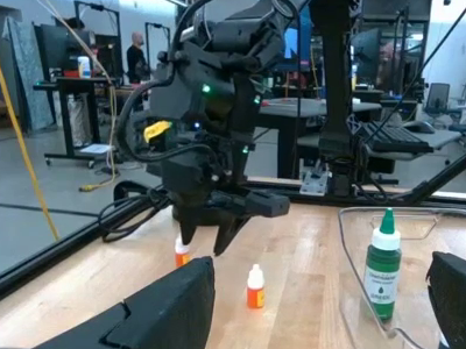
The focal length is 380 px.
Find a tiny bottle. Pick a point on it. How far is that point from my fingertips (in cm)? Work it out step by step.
Where the fingertips would meet: pixel (318, 264), depth ≈ 11.0 cm
Tiny bottle: pixel (255, 280), depth ≈ 43.1 cm
Ahead = object depth − fingertip depth = 43.1 − 11.0 = 32.1 cm
Right of the fingertips ≈ -4.2 cm
Down from the fingertips ≈ 7.5 cm
Distance = √(ahead² + right² + down²) = √(32.1² + (-4.2)² + 7.5²) = 33.2 cm
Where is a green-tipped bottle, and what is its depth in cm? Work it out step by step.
Pixel: (382, 256)
Edge pixels: (377, 314), (389, 208)
Apparent size = √((389 − 377)² + (314 − 208)²) = 107 px
Actual size ≈ 11.6 cm
Distance from the camera = focal length × actual size ÷ apparent size = 380 × 11.6 ÷ 107 = 41.2 cm
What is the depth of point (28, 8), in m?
4.710
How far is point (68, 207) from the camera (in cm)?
305.5
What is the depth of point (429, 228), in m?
0.674
